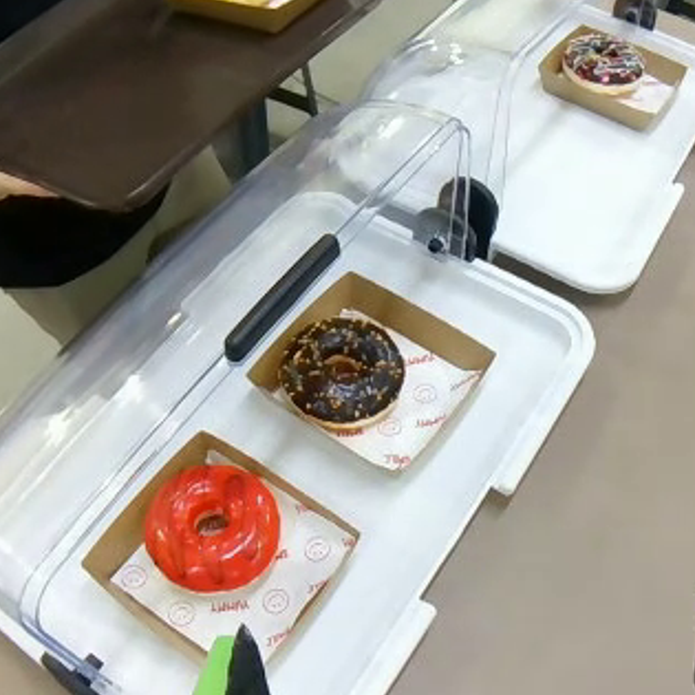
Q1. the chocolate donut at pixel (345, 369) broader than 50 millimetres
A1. yes

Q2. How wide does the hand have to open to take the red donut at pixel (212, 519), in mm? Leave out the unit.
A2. 89

